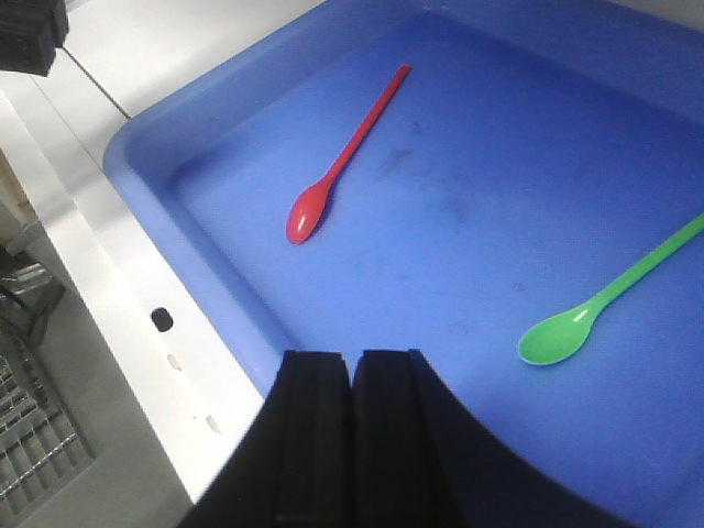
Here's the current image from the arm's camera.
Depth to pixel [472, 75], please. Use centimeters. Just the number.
33.7
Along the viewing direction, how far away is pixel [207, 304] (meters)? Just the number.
0.227
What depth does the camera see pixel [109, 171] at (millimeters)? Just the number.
293
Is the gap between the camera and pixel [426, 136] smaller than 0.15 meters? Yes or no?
no
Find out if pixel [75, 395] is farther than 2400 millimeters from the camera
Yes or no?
no
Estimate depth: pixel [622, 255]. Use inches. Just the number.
9.5
